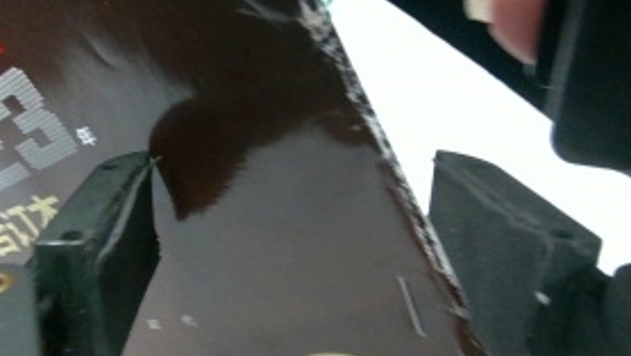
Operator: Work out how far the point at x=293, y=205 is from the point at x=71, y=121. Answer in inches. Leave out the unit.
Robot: 1.7
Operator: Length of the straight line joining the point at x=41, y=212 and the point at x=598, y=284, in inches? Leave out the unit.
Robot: 4.6
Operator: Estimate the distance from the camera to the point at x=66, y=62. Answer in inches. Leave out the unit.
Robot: 2.9
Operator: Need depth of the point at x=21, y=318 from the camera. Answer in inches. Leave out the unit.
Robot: 2.6
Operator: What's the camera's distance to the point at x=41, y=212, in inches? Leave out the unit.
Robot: 4.5
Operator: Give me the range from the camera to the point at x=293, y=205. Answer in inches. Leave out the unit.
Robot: 2.9
